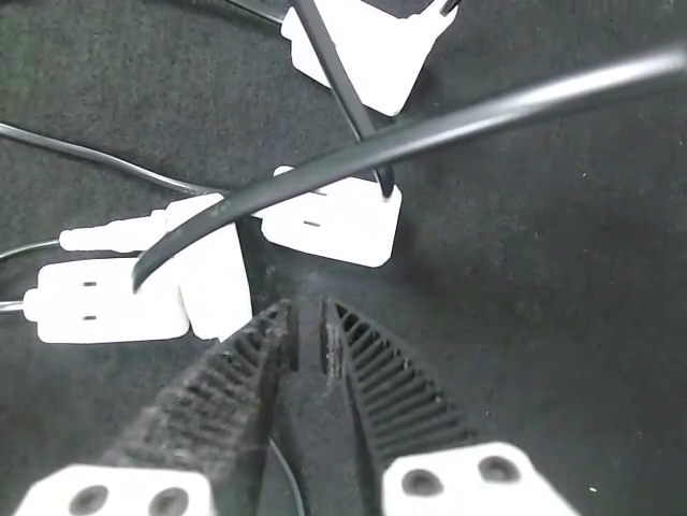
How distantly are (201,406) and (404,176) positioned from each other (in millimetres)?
129

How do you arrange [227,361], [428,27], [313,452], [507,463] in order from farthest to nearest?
[313,452], [428,27], [227,361], [507,463]

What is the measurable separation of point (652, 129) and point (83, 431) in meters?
0.253

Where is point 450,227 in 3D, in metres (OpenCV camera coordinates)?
(0.045, -0.009, 0.194)

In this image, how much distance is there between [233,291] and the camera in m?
0.165

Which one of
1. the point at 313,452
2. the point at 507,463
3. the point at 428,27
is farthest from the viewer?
the point at 313,452

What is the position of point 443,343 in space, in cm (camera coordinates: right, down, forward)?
(4.2, 3.6, 19.1)

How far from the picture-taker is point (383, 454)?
0.277 feet

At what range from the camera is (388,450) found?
8.5 centimetres

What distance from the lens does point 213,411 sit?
0.092 metres

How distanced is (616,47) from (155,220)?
0.194 metres

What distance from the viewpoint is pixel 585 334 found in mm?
192

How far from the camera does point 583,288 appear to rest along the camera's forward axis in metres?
0.193

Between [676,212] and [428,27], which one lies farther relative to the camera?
[676,212]

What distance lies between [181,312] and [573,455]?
0.158 meters

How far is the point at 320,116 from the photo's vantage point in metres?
0.195

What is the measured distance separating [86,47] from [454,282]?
6.80 inches

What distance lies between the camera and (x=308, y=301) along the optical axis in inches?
7.51

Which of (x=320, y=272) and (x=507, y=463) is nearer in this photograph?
(x=507, y=463)

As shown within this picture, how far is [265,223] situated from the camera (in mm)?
175

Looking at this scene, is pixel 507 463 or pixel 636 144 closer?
pixel 507 463

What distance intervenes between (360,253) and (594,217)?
0.321ft

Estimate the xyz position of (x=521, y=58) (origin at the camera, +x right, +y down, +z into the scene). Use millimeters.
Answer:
(74, -78, 198)
